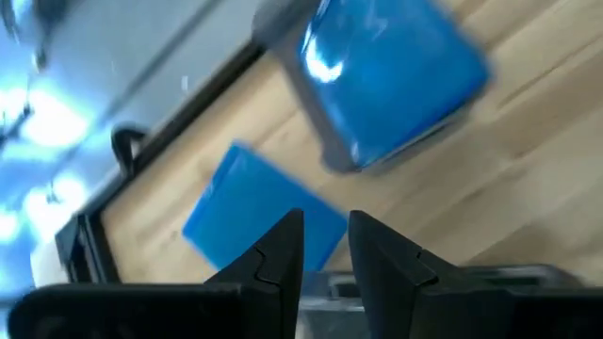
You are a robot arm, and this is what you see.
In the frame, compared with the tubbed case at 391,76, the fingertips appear lower.
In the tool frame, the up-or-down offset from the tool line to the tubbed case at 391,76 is 4 centimetres up.
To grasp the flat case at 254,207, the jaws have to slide left.
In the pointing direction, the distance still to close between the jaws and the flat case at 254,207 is 23 centimetres.
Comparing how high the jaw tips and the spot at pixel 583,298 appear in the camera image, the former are higher.
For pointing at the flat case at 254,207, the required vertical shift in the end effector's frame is down.
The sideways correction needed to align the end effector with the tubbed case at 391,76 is 6 centimetres to the right.
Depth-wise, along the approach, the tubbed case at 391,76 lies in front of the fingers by 15 centimetres.
